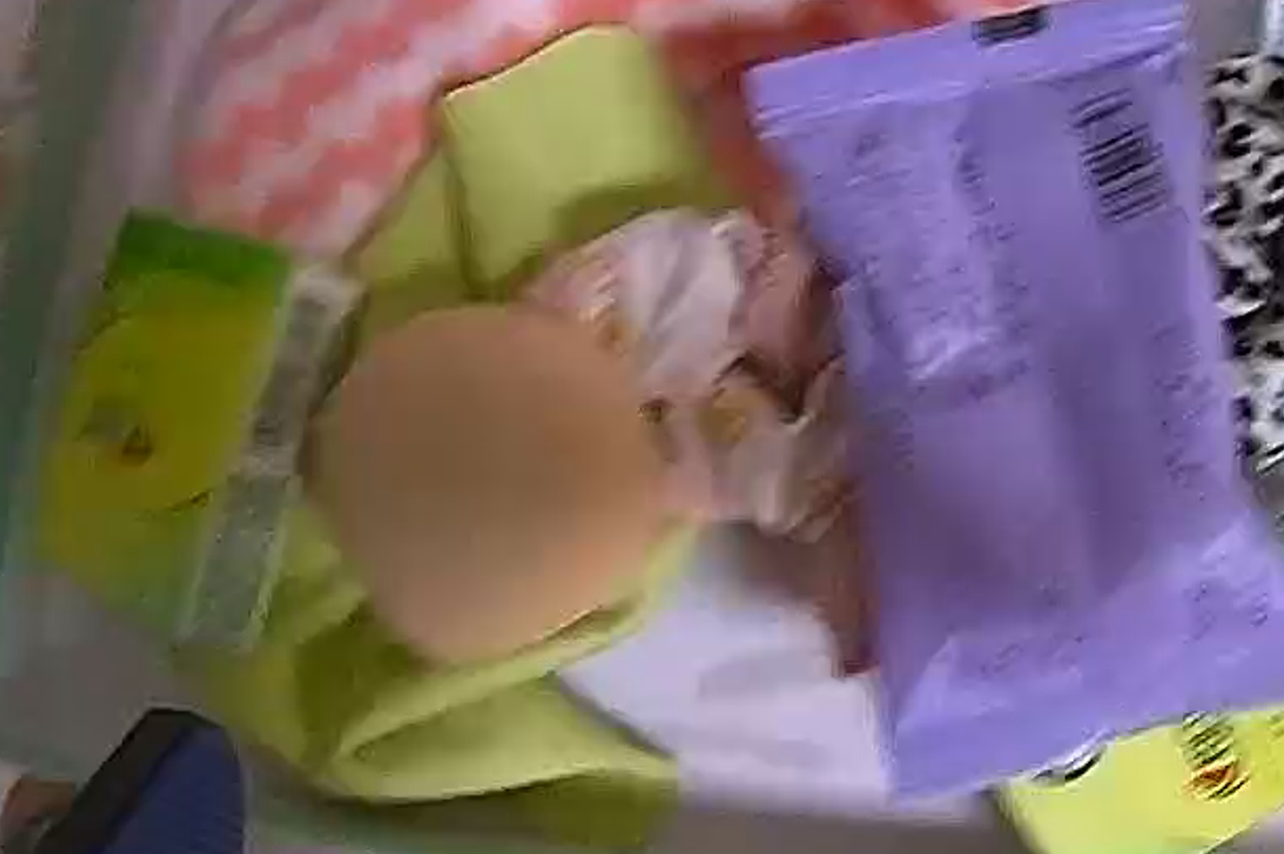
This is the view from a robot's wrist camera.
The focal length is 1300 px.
Which direction, left or right as seen in the image, should the tan sponge located at (483, 497) be nudged to get it closer to the purple packet located at (1015, 379)?
Right
Is it accurate to tell a viewer of this photo that the purple packet located at (1015, 379) sits on the left side of the tan sponge located at (483, 497)?
No
